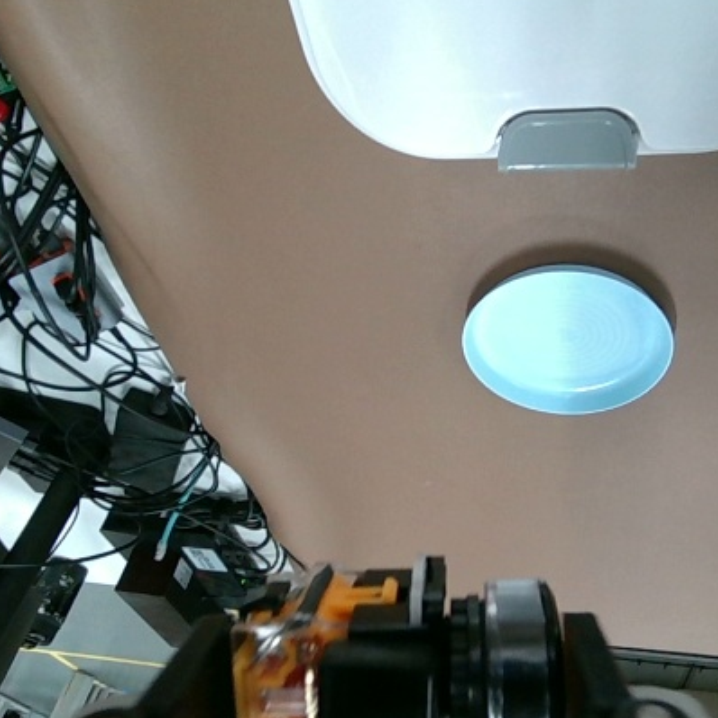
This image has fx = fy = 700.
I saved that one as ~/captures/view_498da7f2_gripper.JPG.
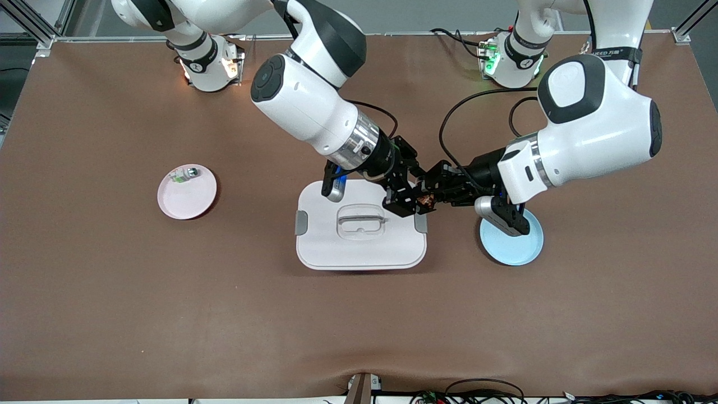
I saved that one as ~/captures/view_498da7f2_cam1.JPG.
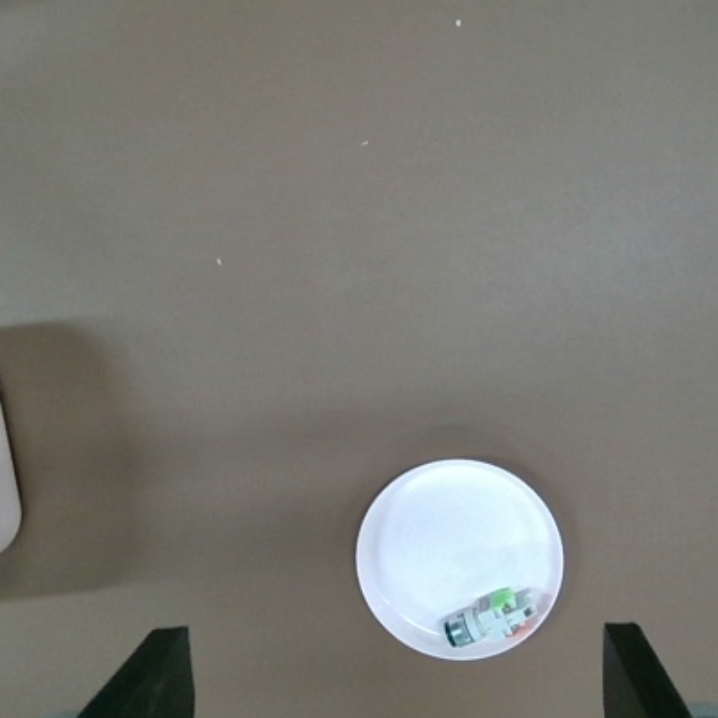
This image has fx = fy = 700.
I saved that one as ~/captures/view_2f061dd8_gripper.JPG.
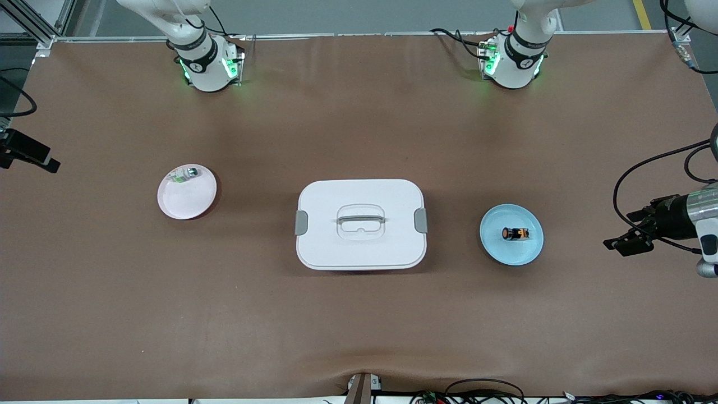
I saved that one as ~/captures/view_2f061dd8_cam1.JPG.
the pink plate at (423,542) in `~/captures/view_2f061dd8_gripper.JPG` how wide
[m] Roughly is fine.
Roughly 0.18 meters.

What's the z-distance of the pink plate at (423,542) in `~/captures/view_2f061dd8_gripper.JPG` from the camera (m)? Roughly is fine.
About 0.63 meters.

